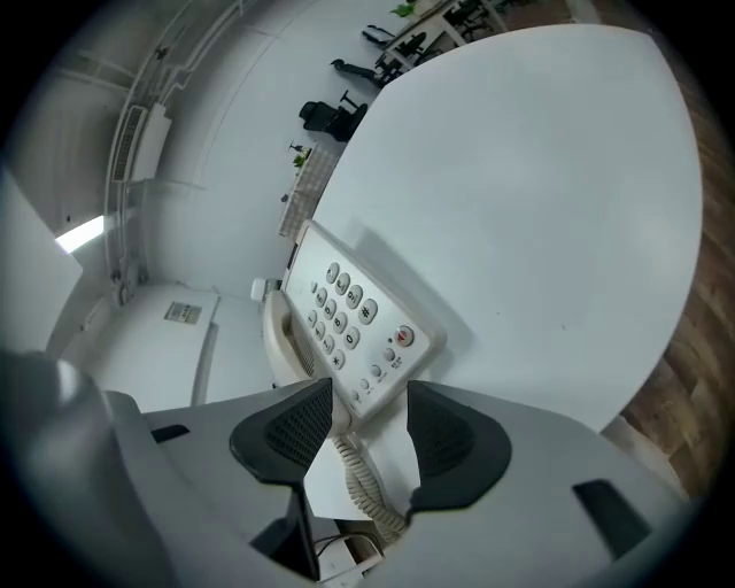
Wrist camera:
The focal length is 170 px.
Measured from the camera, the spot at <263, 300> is 407 millimeters away.
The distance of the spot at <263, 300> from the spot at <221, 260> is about 2745 millimeters.
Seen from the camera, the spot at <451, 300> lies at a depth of 107 millimeters.
